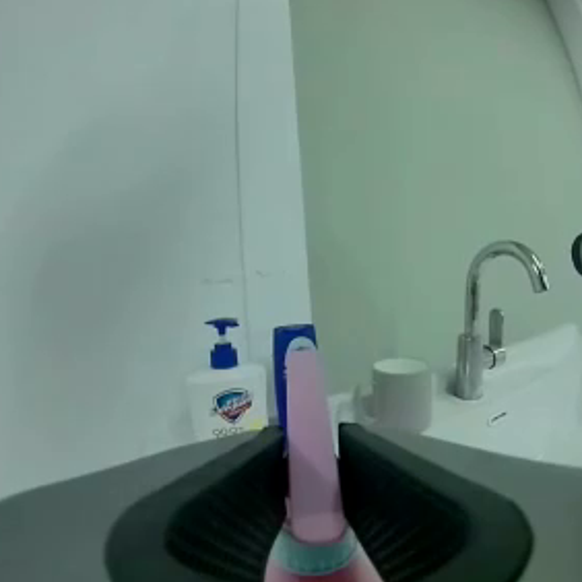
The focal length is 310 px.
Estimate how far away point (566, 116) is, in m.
1.049
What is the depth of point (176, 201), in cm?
40.7
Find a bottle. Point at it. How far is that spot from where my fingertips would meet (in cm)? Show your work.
Where the fingertips would meet: pixel (323, 410), depth ~ 11.0 cm
Bottle: pixel (228, 395), depth ~ 31.7 cm
Forward = object depth - fingertip depth = 31.7 - 11.0 = 20.7 cm
Right of the fingertips ~ -8.8 cm
Down from the fingertips ~ 8.5 cm
Distance = sqrt(forward**2 + right**2 + down**2) = sqrt(20.7**2 + (-8.8)**2 + 8.5**2) = 24.0 cm
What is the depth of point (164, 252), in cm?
39.8
